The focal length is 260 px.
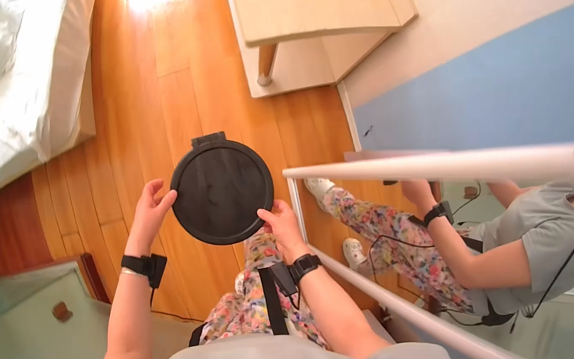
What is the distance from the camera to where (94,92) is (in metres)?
0.99

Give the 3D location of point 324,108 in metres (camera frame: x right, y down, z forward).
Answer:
(0.173, -0.329, 1.172)

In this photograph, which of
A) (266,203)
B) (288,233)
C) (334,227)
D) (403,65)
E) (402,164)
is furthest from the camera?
(334,227)

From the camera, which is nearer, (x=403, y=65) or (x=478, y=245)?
(x=478, y=245)

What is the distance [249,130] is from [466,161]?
851mm

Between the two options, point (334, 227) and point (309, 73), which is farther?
point (334, 227)

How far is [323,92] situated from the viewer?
3.823 ft

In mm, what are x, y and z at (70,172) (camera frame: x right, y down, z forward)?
(-1102, -41, 996)

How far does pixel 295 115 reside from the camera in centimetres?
115.6

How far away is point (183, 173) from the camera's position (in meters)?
0.53

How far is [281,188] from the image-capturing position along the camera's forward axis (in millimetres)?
1134

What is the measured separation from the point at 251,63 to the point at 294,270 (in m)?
0.87

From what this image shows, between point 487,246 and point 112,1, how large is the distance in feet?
6.29

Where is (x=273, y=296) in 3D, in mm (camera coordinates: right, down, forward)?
(-29, 258, 538)

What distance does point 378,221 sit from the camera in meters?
0.85

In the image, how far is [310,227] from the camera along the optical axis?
1207 millimetres

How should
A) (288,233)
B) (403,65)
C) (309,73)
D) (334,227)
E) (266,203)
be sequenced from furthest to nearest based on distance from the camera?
(334,227) > (309,73) > (403,65) > (266,203) > (288,233)

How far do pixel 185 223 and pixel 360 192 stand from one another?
93.9 cm

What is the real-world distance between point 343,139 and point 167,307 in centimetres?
117.9

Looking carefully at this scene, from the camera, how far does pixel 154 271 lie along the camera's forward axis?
1.408 feet

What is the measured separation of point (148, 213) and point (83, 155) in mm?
959

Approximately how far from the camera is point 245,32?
0.53 m

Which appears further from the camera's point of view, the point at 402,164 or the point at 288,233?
the point at 402,164
